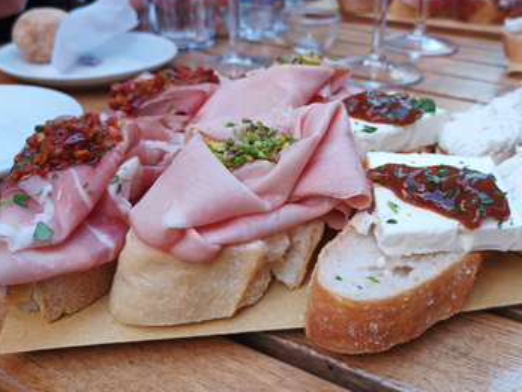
Prompt: Let me know the depth of the prosciutto slice at (254, 186).
Response: 29.6 centimeters

Prompt: Compute the depth of the baguette slice at (206, 281) in camera coordinates.
Response: 28.1 centimeters

Prompt: What's the range from the camera to the white plate at (101, 66)?
Response: 48.9 centimeters

